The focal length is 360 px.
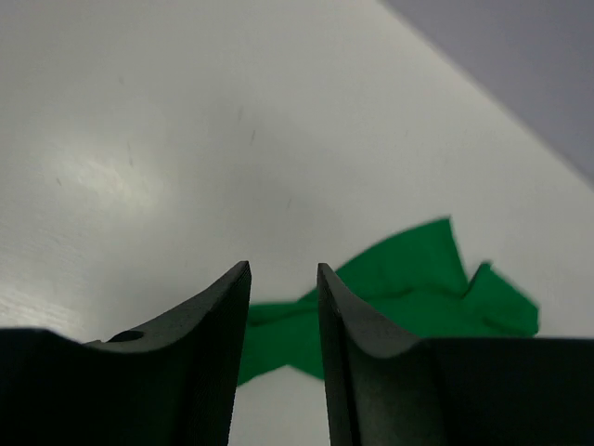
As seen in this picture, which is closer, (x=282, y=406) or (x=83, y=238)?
(x=83, y=238)

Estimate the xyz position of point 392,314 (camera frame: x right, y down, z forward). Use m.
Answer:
(0.125, 0.116, 0.471)

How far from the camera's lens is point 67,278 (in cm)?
33.2

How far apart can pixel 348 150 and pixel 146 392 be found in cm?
43.3

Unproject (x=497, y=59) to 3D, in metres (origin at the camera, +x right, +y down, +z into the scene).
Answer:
(0.285, -0.234, 0.506)

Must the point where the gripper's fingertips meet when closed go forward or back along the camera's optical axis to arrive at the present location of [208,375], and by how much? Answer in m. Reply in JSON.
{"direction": "back", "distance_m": 0.062}

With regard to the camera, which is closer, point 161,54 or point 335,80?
point 161,54

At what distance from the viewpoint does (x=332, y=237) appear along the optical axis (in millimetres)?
448

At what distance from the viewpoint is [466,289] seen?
52.2cm

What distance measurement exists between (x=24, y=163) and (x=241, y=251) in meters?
0.22

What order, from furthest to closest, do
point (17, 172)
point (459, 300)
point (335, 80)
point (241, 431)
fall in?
point (459, 300) → point (335, 80) → point (241, 431) → point (17, 172)

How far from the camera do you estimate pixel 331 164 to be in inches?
17.68

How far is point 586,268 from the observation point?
66.7 centimetres

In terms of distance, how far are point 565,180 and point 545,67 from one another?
25.2 cm

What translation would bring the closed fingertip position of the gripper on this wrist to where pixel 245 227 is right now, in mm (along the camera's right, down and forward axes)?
(-49, -16, 253)

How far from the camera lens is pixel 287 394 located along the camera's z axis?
0.42 metres

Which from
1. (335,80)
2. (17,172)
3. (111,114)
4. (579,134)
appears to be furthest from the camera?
(579,134)

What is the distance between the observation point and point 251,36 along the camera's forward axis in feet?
1.34

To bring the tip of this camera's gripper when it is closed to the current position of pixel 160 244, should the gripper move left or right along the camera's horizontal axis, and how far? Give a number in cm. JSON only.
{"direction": "left", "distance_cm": 13.1}

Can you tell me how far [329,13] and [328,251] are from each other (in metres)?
0.30

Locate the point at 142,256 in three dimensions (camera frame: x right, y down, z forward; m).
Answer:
(-0.152, 0.031, 0.359)

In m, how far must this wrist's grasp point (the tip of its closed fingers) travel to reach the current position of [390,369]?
0.11

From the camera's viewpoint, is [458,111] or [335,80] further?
[458,111]

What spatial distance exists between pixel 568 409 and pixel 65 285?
1.261 feet

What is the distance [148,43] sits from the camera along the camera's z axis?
1.195ft

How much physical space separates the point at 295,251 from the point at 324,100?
188 millimetres

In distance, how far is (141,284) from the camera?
358 millimetres
